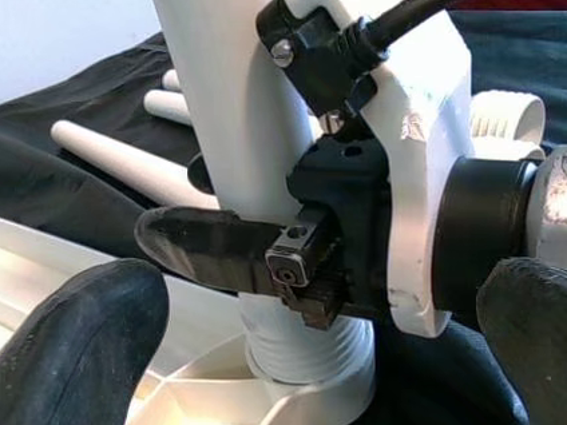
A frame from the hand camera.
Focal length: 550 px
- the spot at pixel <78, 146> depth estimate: 44.9 cm
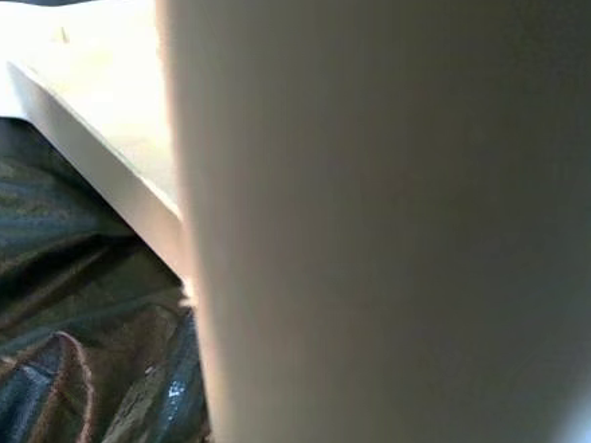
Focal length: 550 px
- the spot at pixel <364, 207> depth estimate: 4.9 cm
